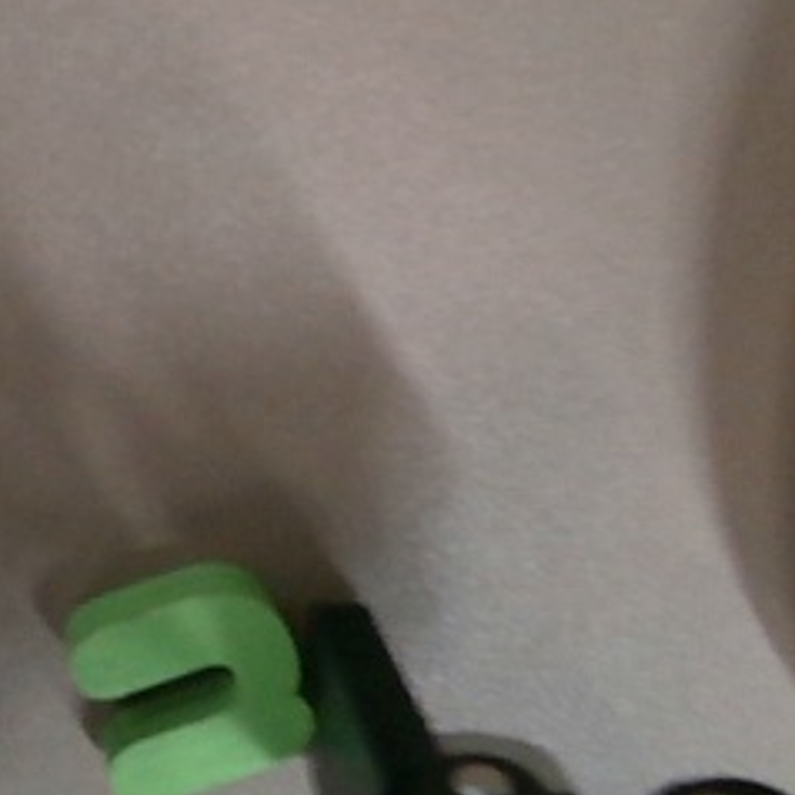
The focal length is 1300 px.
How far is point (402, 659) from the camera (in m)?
0.15
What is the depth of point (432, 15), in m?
0.14
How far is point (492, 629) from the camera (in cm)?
15.5
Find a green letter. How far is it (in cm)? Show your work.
Location: (185, 679)
Edges: (154, 579), (228, 783)
Size in the image = √((228 − 154)² + (783 − 579)²) = 217 px
Physical size ≈ 2.4 cm
Depth = focal length × physical size / size in the image = 1300 × 2.4 / 217 = 14.4 cm
